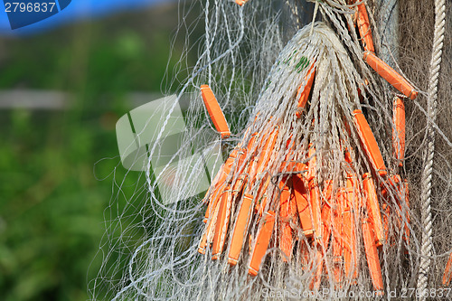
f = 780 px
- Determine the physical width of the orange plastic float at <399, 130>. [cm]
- 2 cm
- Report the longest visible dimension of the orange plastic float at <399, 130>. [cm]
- 12 cm
